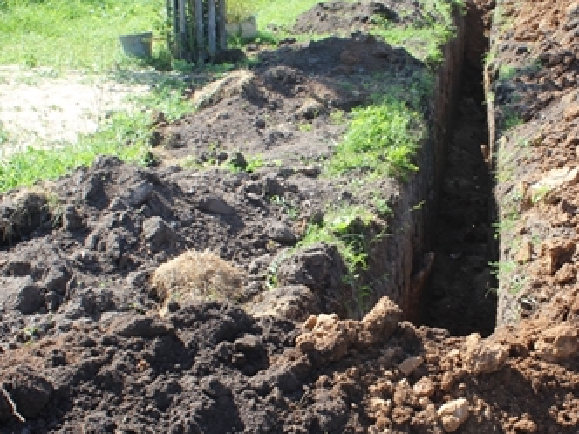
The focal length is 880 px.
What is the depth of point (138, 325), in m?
3.93
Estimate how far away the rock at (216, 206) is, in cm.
578.9
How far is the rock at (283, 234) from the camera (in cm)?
570.3
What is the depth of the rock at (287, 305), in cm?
488.1
